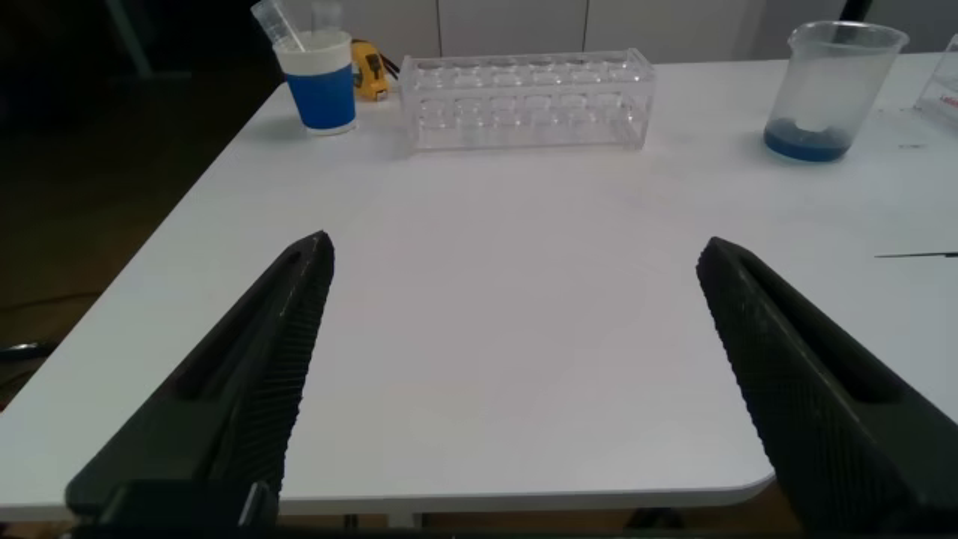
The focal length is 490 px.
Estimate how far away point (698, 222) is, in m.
0.38
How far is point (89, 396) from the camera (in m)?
0.28
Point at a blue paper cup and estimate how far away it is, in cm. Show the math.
Position in the image: (318, 68)
Edges: (312, 34), (317, 134)
Size in pixels = sqrt((317 - 312)**2 + (134 - 34)**2) = 100 px
Actual size ~ 9.8 cm
Distance = focal length * actual size / size in pixels = 490 * 9.8 / 100 = 48.0 cm
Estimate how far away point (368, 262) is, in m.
0.36
